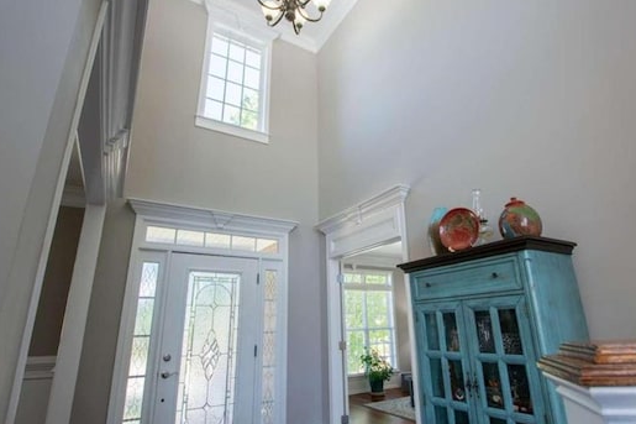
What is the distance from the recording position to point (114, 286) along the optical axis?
3592 mm

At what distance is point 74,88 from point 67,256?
3292 millimetres

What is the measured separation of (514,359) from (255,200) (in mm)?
3383

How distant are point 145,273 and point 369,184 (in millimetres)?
2561

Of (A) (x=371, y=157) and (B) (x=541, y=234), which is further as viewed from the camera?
(A) (x=371, y=157)

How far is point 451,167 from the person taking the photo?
9.87 feet

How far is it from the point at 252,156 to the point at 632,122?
3851 mm

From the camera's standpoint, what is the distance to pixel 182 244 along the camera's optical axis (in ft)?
13.1

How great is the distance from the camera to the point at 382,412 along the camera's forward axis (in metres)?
5.93

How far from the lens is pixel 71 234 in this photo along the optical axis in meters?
3.82

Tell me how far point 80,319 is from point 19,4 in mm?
3324

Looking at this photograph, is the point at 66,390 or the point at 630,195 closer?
the point at 630,195

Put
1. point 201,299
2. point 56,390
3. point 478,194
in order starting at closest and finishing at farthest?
point 478,194 → point 56,390 → point 201,299

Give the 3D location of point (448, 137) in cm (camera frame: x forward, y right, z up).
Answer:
(308, 114, 64)

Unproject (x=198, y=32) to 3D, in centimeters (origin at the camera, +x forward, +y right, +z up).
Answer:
(495, -161, 243)

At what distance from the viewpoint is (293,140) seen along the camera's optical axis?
5145 mm

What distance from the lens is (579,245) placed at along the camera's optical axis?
2053 mm

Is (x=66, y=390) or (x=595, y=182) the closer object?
(x=595, y=182)

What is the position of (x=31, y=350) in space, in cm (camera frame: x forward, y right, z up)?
(353, -272, -132)

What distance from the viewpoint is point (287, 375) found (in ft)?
13.5

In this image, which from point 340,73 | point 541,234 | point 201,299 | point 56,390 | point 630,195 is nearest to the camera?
point 630,195

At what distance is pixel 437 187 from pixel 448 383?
158 cm

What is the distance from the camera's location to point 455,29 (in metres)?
3.21
